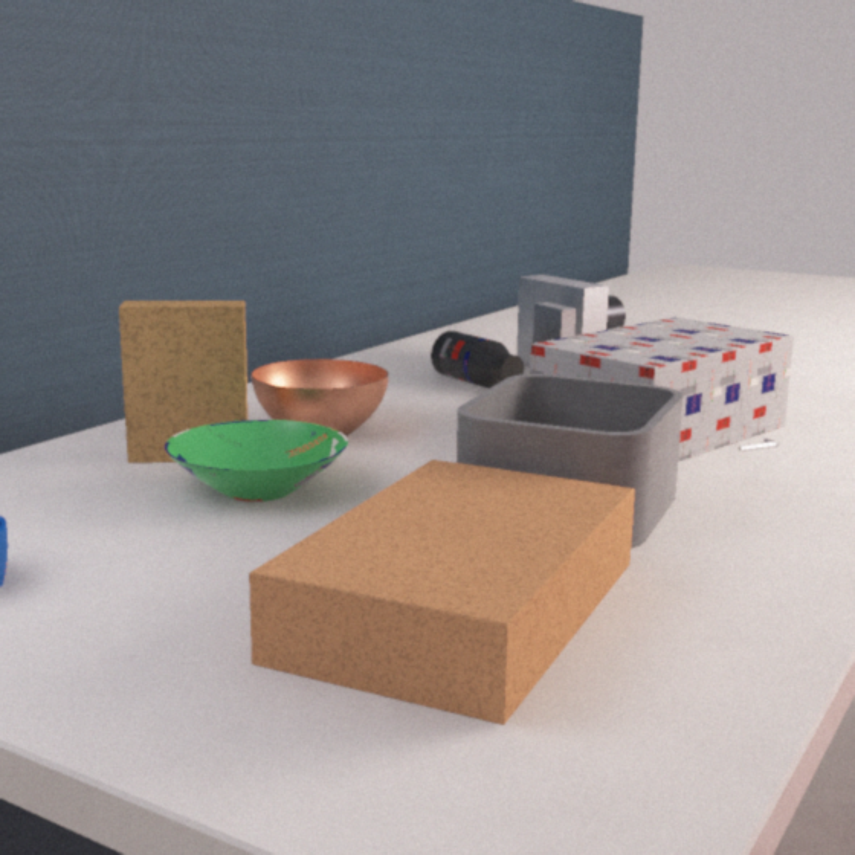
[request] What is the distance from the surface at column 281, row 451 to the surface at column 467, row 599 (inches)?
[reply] 14.5
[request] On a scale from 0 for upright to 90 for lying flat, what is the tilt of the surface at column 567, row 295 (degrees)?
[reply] 1
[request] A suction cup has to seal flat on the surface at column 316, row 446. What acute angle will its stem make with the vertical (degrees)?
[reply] 43
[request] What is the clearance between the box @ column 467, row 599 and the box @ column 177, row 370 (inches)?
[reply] 8.2
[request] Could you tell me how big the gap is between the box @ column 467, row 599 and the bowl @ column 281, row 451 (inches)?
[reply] 3.2
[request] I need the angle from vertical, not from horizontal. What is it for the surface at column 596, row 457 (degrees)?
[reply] 0
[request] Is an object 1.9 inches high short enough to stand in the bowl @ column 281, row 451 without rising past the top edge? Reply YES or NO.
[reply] NO
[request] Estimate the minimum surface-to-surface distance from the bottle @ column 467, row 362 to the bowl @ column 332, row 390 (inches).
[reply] 6.2
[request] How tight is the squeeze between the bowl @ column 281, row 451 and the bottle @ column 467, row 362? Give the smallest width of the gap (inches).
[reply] 11.6
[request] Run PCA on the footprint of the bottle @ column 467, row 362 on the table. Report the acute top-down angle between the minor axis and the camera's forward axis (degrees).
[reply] 53
